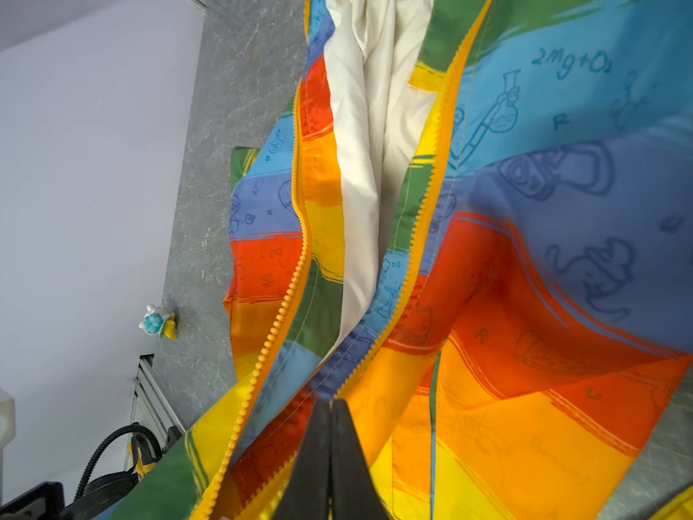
From where the picture was taken, the surface at <261, 452> is about 14.5 cm away.
Between the surface at <419, 410> and the surface at <557, 498>, the one more in the foreground is the surface at <557, 498>.
When the surface at <118, 339> and the surface at <214, 233> are compared by distance to the camera, the closer is the surface at <214, 233>.
In this image, the depth of the surface at <281, 16> is roughly 35.8 cm.
The straight-line distance between the surface at <557, 498> and the surface at <281, 16> is 48.4 cm.
The actual distance between the surface at <419, 410> and the surface at <193, 181> is close to 49.8 cm.
